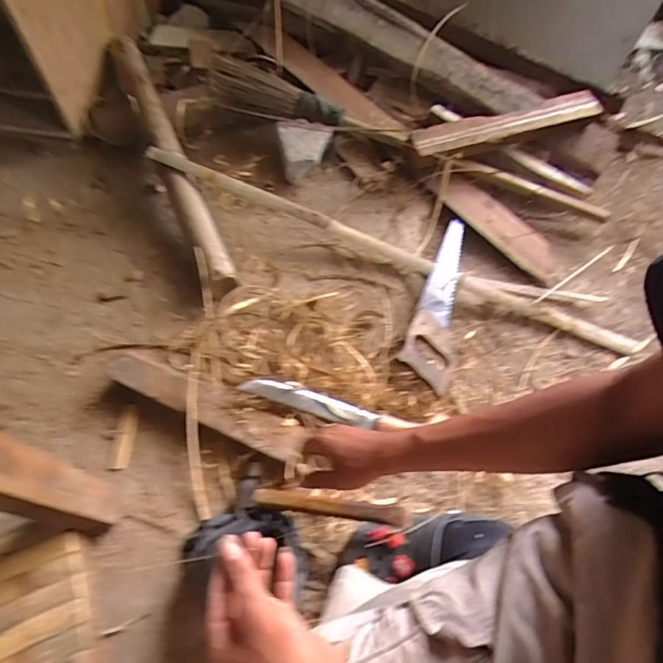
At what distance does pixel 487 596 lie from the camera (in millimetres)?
388

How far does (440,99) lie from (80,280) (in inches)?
33.48

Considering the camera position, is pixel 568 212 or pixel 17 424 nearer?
pixel 17 424

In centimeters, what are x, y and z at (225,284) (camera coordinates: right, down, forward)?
(-18.8, -8.4, 83.9)

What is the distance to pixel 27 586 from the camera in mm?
575

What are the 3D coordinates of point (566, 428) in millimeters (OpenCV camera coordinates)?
(212, 88, 428)

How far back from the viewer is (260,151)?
1.01 m

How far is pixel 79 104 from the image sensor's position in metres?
1.00

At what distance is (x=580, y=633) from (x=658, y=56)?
1576mm

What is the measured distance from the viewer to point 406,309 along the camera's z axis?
2.868ft

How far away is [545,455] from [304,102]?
85.2 centimetres

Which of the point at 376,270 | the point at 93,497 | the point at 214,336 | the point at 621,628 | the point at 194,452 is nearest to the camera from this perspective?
the point at 621,628

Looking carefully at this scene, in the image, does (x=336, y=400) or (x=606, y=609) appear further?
(x=336, y=400)

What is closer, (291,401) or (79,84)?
(291,401)

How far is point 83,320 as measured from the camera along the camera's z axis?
0.85 metres

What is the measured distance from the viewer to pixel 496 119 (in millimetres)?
993

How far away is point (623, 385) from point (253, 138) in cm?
88.5

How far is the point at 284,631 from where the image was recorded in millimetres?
337

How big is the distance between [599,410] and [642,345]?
0.61 m

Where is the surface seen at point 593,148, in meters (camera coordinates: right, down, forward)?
(0.584, -0.407, 1.056)

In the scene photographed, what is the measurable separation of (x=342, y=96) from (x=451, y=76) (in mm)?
256

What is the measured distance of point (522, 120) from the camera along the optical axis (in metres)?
1.01

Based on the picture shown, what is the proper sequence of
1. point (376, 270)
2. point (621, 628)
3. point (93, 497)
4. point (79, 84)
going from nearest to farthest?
1. point (621, 628)
2. point (93, 497)
3. point (376, 270)
4. point (79, 84)
